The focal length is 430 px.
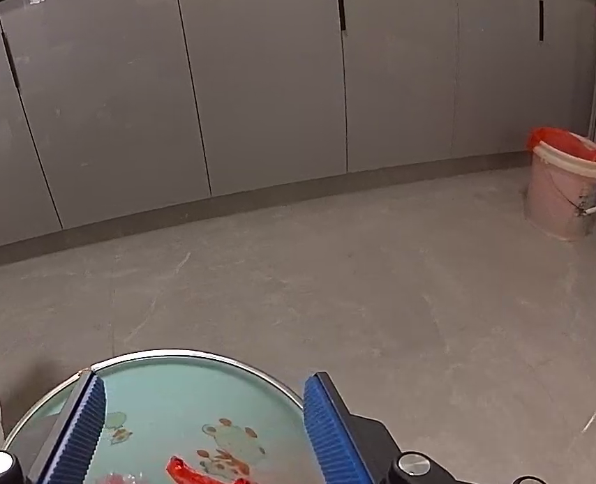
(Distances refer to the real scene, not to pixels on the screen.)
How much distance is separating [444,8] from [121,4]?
88.2 cm

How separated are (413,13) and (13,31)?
1.035m

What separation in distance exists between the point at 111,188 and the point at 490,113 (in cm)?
122.7

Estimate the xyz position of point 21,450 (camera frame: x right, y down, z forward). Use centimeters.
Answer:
(-5.3, 4.2, 6.5)

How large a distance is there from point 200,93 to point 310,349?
0.659 metres

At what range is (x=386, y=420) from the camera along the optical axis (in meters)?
0.682

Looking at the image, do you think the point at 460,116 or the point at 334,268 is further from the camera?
the point at 460,116

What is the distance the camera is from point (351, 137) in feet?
3.974

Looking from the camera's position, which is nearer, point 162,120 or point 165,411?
point 165,411

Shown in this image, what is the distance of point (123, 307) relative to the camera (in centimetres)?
91.8

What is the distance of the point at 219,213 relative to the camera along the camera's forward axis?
120.6 cm

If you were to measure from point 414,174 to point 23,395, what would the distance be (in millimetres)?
1248

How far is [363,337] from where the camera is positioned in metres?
0.844

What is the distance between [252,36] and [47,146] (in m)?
0.580

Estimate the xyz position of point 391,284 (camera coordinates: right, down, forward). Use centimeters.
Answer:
(21.9, 9.3, 97.9)

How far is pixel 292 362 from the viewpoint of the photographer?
2.605ft

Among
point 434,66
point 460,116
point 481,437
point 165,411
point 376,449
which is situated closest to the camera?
point 376,449

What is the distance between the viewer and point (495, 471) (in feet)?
1.907

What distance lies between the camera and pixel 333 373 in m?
0.772

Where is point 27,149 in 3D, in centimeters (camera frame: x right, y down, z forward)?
(-66.3, -24.8, 91.1)

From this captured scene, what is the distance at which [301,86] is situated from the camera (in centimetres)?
108.5

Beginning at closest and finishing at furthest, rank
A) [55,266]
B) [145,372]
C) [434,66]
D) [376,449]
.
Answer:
[376,449] → [145,372] → [55,266] → [434,66]

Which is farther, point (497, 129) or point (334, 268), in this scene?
point (497, 129)
